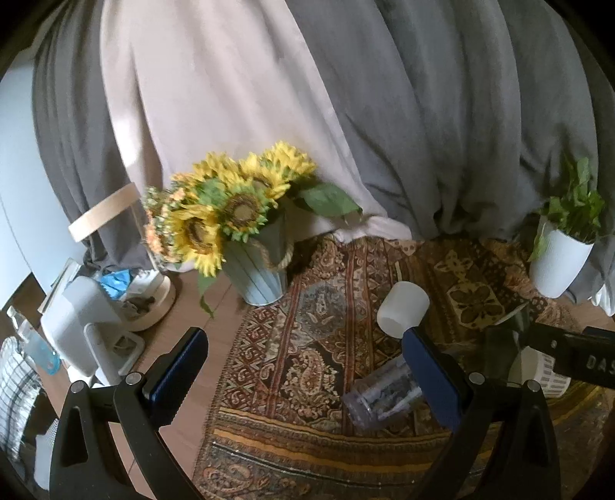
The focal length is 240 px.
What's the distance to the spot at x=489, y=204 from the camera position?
Depth: 31 cm.
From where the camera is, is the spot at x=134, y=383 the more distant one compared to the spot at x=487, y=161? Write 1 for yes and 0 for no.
0
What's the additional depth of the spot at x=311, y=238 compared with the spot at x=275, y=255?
Roughly 17 cm.
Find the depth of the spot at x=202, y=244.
That's 28 cm.
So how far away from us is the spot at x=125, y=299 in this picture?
Around 48 cm.
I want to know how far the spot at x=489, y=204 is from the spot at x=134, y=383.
48 cm
